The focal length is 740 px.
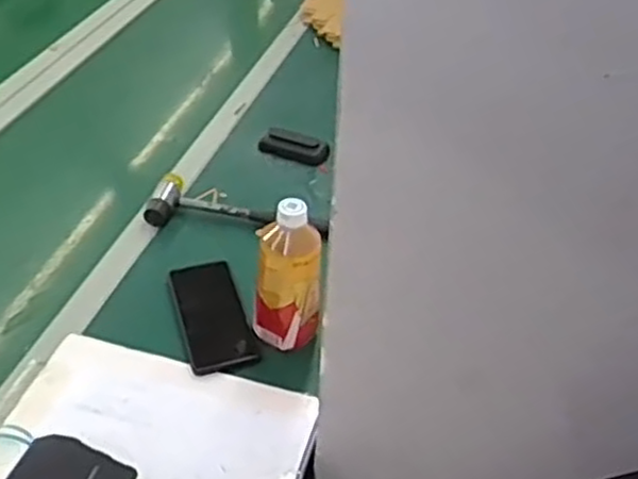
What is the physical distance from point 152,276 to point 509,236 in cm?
49.8

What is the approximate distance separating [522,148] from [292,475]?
409 mm

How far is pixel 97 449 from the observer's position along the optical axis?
0.745m

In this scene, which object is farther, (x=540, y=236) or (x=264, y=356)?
(x=264, y=356)

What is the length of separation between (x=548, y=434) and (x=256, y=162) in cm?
66.1

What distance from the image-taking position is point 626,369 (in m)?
0.591

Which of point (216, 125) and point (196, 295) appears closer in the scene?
point (196, 295)

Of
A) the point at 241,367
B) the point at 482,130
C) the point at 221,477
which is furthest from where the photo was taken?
the point at 241,367

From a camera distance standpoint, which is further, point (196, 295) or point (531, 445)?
point (196, 295)

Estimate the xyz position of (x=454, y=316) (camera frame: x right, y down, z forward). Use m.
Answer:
(0.120, 0.068, 0.650)

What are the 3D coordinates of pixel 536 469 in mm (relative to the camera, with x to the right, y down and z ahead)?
(204, 216, 686)

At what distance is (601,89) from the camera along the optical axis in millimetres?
434

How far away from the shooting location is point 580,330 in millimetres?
593

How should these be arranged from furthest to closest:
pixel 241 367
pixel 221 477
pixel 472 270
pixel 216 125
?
pixel 216 125
pixel 241 367
pixel 221 477
pixel 472 270

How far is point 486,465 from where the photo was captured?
711mm

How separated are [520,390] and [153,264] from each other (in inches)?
19.43

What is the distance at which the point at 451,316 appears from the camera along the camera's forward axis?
651mm

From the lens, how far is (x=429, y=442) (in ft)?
2.338

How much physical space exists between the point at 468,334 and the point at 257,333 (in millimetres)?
286

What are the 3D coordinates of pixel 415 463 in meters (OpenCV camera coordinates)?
(0.097, 0.225, 0.737)

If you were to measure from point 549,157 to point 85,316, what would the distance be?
0.589 metres

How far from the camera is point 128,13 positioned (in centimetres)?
151.4

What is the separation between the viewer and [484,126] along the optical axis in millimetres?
529
